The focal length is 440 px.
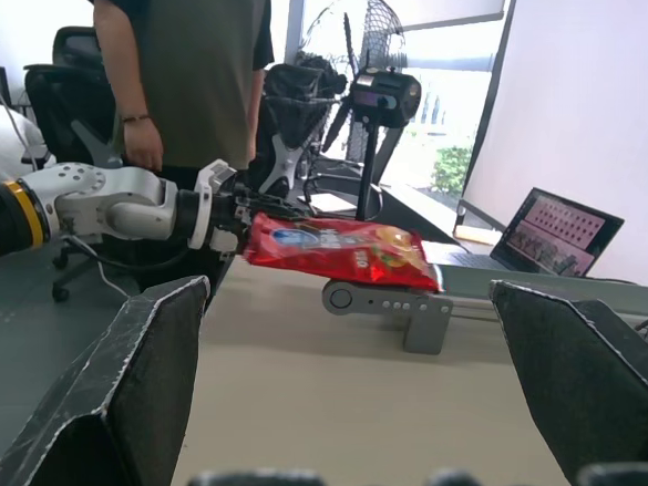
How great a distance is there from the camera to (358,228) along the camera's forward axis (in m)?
0.511

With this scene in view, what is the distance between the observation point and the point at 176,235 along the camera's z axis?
0.437 meters

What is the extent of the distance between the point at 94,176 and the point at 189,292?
1.228 feet

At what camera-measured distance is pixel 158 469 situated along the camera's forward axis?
6.8cm

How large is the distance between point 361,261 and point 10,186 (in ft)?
1.063

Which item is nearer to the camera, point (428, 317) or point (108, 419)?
point (108, 419)

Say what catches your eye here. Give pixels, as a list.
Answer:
- person [178,75]

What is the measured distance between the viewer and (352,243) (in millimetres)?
477

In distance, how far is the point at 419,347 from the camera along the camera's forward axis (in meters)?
0.450

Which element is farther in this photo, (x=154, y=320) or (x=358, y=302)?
(x=358, y=302)

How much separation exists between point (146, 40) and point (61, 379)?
1.050m

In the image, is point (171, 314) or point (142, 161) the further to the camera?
point (142, 161)

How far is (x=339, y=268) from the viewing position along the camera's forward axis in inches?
17.38

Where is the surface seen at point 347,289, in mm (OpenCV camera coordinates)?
(23, 47, 442)

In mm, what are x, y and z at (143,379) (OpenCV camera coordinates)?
(-27, 20, 65)

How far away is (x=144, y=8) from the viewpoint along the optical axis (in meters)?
0.924

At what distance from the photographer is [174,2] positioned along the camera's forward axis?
935 mm

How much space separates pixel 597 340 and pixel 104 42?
107.6cm
